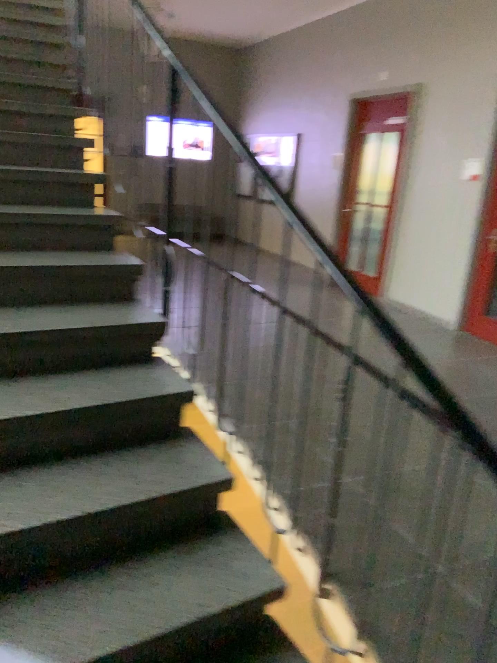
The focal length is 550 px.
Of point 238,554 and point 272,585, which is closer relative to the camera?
point 272,585

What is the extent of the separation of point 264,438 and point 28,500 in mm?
1842

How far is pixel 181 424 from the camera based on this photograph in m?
1.97

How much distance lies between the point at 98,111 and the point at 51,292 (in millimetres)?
1369

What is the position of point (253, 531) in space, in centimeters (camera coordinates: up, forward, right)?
(-60, 160, 2)

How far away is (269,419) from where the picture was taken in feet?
10.5

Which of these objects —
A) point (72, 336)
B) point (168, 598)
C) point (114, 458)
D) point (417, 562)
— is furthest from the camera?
point (417, 562)

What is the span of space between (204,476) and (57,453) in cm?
46

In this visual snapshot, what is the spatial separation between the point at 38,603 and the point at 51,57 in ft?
10.5

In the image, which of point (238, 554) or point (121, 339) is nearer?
point (238, 554)

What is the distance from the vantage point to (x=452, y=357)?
4520mm

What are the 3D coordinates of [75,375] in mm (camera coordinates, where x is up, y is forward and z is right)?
(-177, 1891, -595)

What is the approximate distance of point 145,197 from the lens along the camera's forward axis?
2.39 meters

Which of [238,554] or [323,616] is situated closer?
[238,554]

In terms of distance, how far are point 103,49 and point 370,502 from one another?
8.92 feet

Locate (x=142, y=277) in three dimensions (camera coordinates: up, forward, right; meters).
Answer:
(0.20, 2.33, -0.45)

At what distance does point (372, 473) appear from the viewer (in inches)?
111

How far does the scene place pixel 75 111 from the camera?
3.03 metres

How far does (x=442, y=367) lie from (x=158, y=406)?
319 centimetres

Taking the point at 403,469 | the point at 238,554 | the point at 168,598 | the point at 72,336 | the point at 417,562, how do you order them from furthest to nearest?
the point at 403,469 → the point at 417,562 → the point at 72,336 → the point at 238,554 → the point at 168,598

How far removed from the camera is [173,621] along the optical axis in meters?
1.29

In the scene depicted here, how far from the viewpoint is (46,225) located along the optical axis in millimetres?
2334

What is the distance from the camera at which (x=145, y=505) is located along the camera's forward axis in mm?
1511
